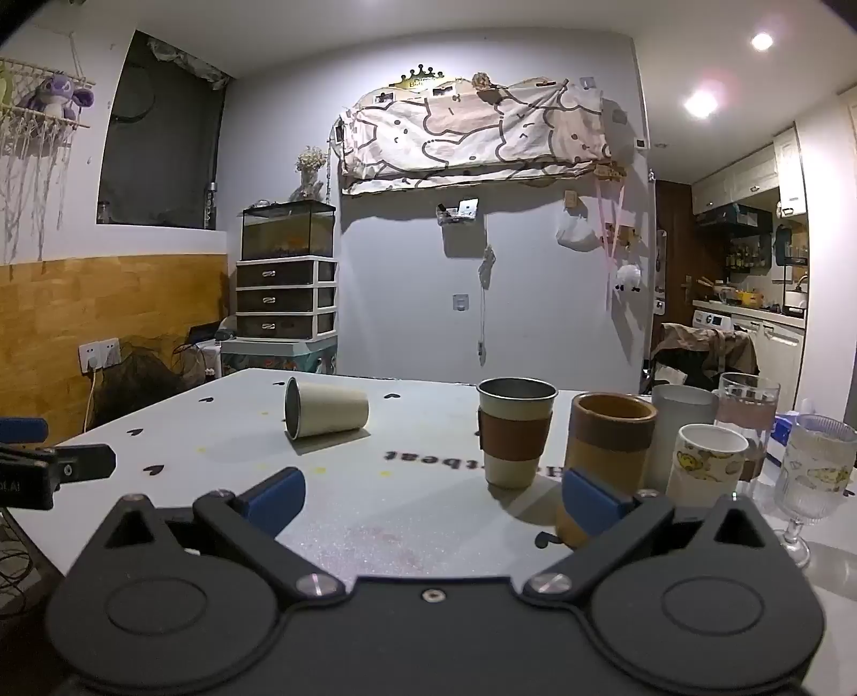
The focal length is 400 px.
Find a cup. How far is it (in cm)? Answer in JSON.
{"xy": [516, 407], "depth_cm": 36.3}
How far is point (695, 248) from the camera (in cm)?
277.1
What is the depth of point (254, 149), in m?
1.366
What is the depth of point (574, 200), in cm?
116.4
